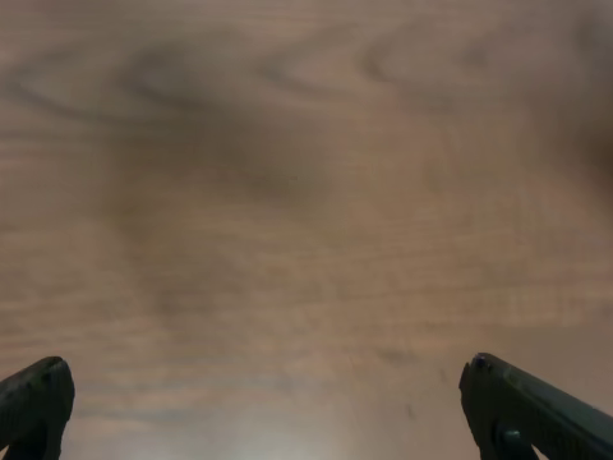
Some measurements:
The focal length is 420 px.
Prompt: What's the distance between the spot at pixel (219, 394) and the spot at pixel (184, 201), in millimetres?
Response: ~139 millimetres

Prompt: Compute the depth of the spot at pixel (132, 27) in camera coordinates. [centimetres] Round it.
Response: ~32 centimetres

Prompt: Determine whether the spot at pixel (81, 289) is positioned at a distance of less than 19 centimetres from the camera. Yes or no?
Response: No

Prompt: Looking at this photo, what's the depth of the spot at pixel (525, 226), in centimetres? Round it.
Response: ~38 centimetres

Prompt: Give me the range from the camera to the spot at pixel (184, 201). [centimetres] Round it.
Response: ~30 centimetres

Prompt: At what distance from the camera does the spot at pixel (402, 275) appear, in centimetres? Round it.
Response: ~34 centimetres

